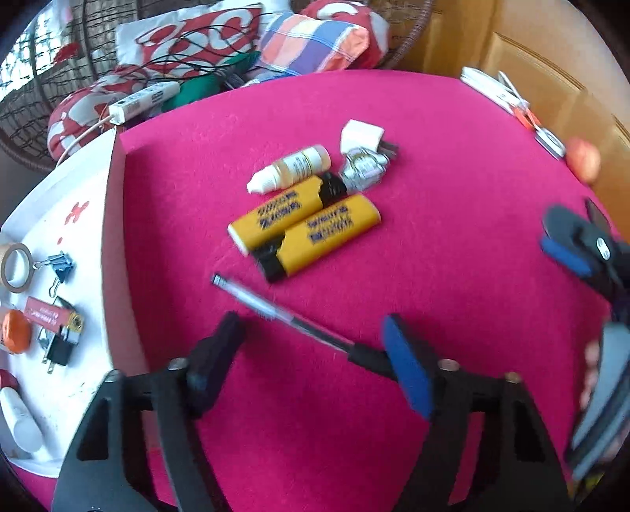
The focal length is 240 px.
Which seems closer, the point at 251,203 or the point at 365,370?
the point at 365,370

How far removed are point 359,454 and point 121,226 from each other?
224 millimetres

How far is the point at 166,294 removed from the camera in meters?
0.129

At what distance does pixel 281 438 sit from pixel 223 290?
0.283 feet

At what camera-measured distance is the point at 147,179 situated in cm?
18.2

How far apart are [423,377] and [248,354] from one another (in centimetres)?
8.4

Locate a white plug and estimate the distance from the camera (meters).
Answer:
(360, 136), 0.164 meters

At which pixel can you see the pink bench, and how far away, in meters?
[453,244], 0.147 meters

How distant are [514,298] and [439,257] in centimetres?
7.0

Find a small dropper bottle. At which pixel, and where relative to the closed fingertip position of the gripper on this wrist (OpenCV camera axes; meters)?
(291, 169), offset (-0.014, -0.096, 0.030)

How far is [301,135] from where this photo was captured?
0.205 meters

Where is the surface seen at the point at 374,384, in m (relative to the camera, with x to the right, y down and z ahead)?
(0.031, 0.063, 0.107)

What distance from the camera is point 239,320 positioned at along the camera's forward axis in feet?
0.357

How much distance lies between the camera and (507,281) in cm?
13.2

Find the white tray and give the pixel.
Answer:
(86, 189)

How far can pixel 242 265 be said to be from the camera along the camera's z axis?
0.140m

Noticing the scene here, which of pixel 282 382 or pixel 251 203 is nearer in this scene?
pixel 282 382

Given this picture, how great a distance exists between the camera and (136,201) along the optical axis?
16.8cm

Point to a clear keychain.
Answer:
[362, 171]

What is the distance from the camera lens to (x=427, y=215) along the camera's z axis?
0.159 metres

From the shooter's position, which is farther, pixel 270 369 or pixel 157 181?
pixel 157 181

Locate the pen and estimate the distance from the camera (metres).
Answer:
[283, 319], 0.123 metres

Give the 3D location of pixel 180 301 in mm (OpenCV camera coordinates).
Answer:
(-78, 26, 127)
